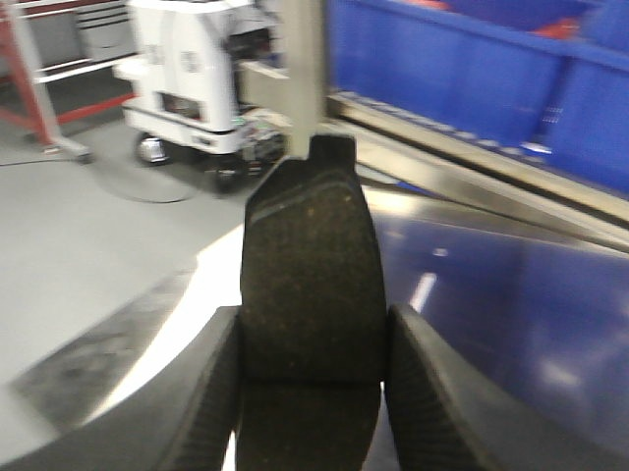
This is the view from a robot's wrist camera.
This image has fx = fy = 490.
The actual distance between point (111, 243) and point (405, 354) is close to 2133 mm.
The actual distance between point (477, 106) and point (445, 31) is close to 123 mm.
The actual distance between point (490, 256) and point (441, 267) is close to 69 mm.
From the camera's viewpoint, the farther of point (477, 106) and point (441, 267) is point (477, 106).
